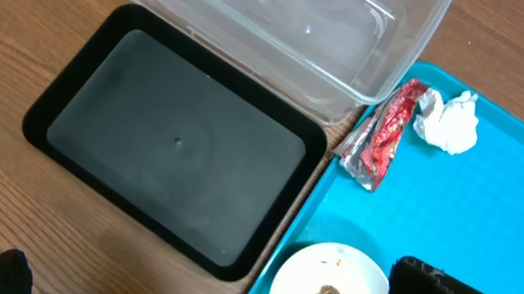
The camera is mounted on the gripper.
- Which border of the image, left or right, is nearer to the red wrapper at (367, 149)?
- Right
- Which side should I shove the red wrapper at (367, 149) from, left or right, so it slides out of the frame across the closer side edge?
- Left
